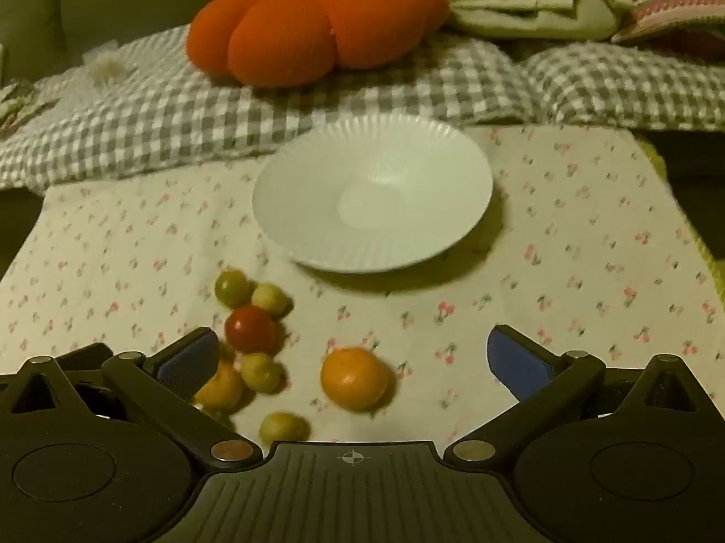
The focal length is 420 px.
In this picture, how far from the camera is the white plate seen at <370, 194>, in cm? 39.7 cm
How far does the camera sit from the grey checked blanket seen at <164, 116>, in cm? 48.6 cm
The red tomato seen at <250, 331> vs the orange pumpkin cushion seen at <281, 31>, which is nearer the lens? the red tomato
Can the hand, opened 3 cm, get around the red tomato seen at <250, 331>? no
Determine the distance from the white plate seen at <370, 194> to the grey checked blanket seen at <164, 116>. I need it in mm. 301 mm
